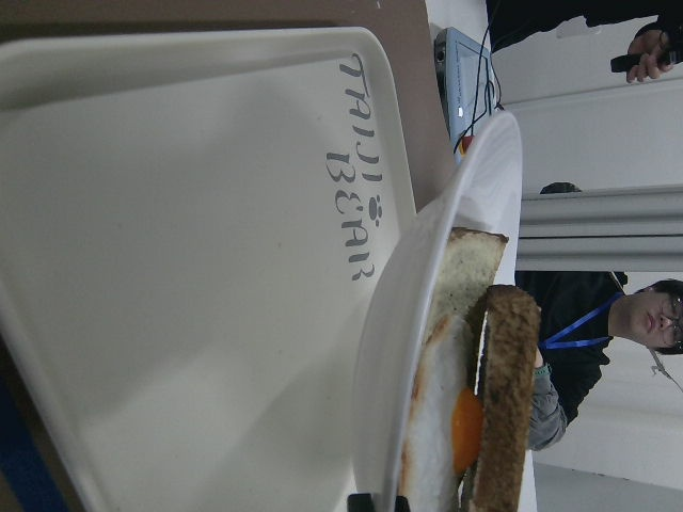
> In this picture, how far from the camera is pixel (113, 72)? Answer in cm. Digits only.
16.1
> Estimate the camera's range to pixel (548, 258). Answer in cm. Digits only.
43.2
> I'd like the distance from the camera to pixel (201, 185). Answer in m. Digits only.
0.196
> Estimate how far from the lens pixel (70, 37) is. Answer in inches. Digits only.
6.0
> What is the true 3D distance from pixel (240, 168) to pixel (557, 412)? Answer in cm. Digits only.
121.9
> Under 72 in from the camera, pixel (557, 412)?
yes
